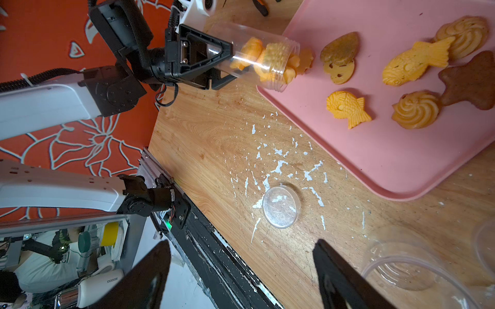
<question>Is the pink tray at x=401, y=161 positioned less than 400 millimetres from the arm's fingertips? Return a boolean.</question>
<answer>true</answer>
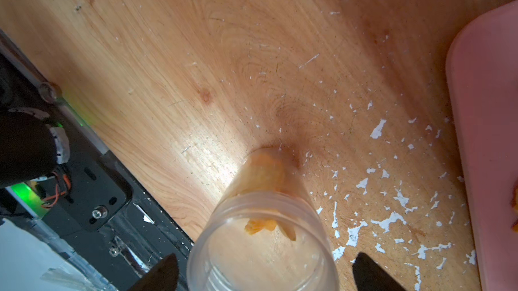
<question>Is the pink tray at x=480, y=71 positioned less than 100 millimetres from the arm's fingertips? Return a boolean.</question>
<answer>false</answer>
